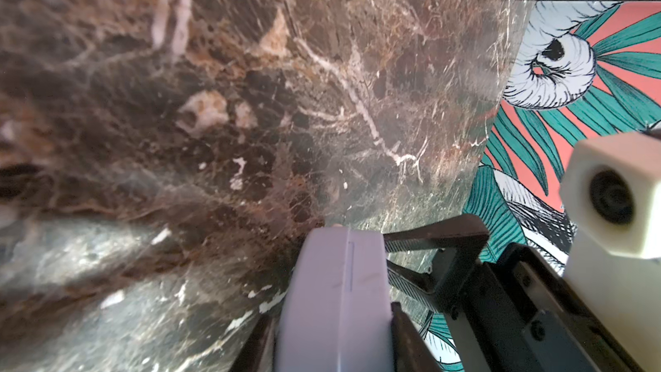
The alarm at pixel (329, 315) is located 0.5 centimeters from the end effector's fingertips.
